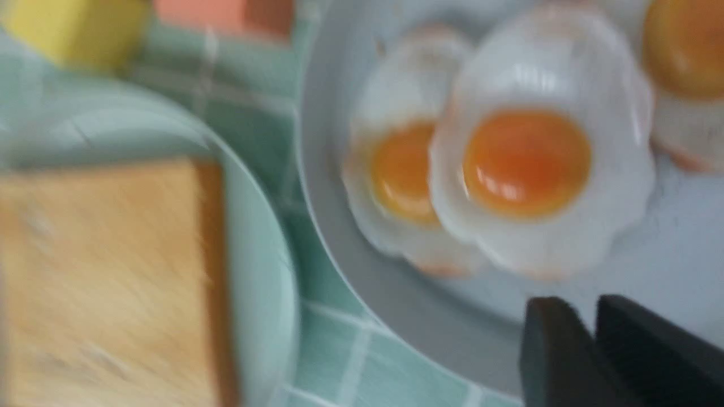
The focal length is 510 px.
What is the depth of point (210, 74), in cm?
22.9
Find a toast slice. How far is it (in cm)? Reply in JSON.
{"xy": [114, 297], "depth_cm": 22.4}
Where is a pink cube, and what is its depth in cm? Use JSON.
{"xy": [240, 17], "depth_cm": 18.3}
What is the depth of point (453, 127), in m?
0.18
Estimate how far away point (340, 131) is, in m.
0.20
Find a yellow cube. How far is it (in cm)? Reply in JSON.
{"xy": [83, 31], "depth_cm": 20.8}
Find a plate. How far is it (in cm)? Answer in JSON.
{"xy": [106, 123], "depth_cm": 23.8}
